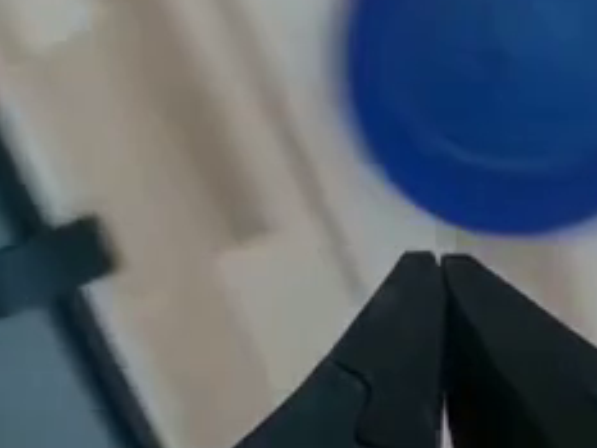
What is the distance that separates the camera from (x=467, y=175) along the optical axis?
297mm

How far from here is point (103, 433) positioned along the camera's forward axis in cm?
35.1

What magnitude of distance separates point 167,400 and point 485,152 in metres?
0.159

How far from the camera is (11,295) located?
33.3 centimetres

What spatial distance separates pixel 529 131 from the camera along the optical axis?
29.1 cm

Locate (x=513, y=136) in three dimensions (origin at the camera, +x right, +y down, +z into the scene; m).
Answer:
(0.077, -0.031, 0.293)

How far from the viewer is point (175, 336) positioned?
335mm

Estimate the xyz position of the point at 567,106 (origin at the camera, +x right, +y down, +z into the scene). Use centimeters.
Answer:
(9.5, -4.2, 28.7)

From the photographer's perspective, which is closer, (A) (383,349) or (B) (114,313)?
(A) (383,349)

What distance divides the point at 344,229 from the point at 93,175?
0.322ft

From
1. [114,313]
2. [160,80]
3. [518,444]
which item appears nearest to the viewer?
[518,444]

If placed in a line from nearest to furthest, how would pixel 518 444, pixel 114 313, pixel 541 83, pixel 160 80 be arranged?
1. pixel 518 444
2. pixel 541 83
3. pixel 160 80
4. pixel 114 313

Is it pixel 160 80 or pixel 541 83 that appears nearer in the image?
pixel 541 83

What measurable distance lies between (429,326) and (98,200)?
25.9cm

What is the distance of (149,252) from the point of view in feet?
1.078

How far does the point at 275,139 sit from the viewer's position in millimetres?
309

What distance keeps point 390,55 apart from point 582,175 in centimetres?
7.9

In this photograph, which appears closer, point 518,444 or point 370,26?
point 518,444

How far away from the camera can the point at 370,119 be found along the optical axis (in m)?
0.297

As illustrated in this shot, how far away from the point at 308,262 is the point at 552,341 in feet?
0.790

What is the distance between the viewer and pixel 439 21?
0.939 ft

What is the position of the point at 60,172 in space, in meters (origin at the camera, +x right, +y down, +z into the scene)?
(-0.091, -0.020, 0.326)

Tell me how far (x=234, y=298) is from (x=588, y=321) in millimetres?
133
